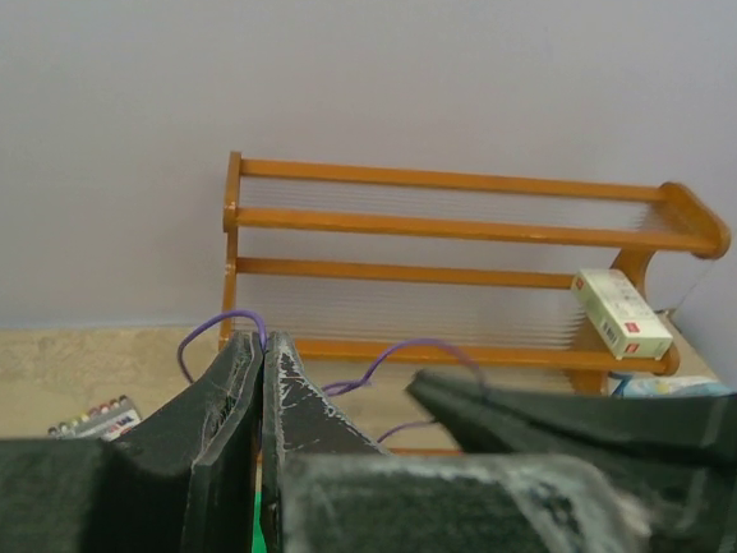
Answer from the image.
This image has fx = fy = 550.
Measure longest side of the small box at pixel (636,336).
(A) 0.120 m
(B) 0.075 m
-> A
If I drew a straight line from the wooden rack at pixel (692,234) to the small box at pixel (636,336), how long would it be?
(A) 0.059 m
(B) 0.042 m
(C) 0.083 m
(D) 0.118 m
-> D
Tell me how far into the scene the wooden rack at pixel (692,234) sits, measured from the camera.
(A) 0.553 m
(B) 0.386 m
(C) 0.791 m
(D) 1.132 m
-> A
